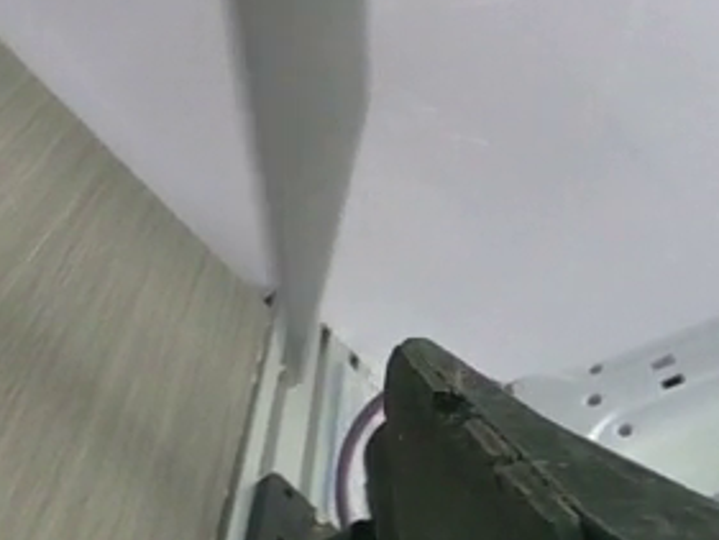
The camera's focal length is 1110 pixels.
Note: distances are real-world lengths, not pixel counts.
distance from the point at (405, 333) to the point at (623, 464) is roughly 70.3 cm
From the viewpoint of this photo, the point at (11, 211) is 56.4 cm away.
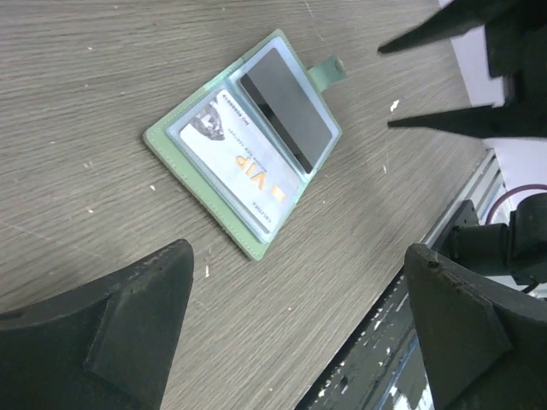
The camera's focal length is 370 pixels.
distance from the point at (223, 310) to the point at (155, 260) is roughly 11.3 cm
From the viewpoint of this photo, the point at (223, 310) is 22.6 cm away.
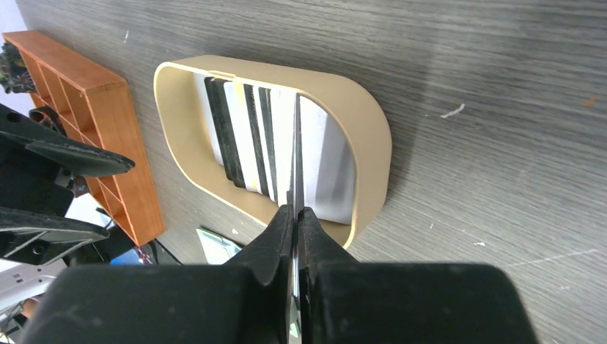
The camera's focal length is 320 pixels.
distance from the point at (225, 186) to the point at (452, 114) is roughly 17.7 cm
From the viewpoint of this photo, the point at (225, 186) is 25.8 cm away.
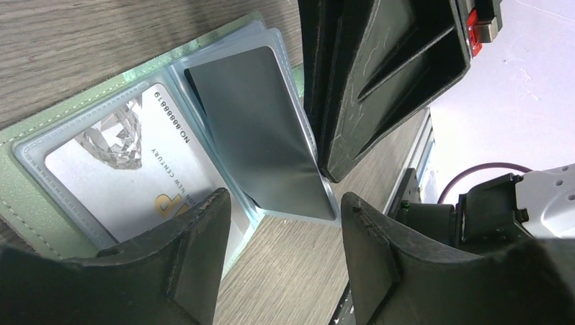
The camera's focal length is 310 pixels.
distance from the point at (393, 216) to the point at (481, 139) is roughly 34.9 cm
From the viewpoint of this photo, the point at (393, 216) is 37.7 cm away.
